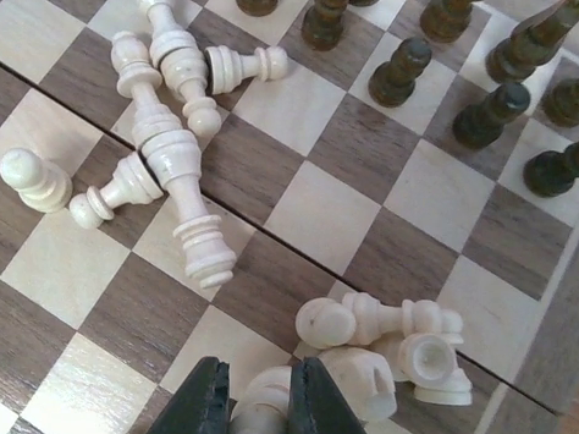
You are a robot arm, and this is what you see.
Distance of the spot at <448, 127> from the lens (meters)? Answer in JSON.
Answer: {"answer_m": 0.174}
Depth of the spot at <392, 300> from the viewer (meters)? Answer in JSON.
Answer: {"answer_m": 0.159}
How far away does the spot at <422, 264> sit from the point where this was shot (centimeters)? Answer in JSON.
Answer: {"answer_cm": 16.3}
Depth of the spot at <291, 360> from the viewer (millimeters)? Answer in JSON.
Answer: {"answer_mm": 151}
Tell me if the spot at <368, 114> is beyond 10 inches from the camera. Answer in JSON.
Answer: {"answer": false}
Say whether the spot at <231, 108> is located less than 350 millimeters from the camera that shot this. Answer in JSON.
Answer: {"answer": true}
